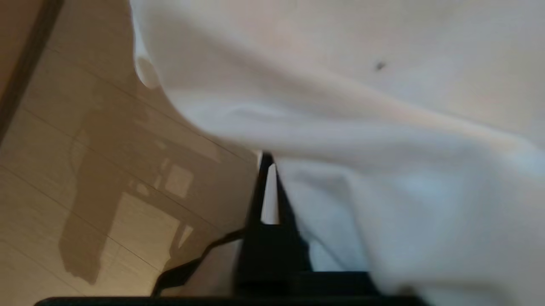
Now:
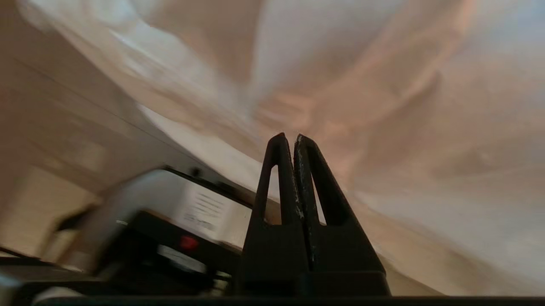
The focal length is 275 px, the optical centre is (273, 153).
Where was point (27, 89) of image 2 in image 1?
[112, 110]
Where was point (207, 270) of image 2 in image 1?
out of view
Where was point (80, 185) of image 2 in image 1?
[169, 212]
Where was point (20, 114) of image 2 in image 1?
[108, 137]
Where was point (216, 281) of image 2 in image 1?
out of view
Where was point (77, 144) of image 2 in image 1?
[163, 168]
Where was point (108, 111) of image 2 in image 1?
[193, 131]
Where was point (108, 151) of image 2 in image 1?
[195, 175]
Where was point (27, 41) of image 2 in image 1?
[109, 59]
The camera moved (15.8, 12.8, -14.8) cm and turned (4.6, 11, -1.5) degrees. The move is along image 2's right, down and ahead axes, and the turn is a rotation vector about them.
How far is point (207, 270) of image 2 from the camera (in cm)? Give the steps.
Same point in image 1: out of view, so can't triangulate
Estimated depth ~ 58.7 cm
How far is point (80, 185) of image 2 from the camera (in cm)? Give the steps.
Same point in image 1: (169, 212)
Lens distortion: small
Without the rotation = (169, 212) rotated by (-4.6, -11, 1.5) degrees = (98, 239)
Disparity in y = 239 - 185 = 54 px
Pixels from centre = 239 - 153 = 86 px
Depth = (focal length * move down - pixels from centre * move ahead) / disparity = (275 * 12.8 - 86 * (-14.8)) / 54 = (3520 - (-1272.8)) / 54 = 4792.8 / 54 = 88.8 cm
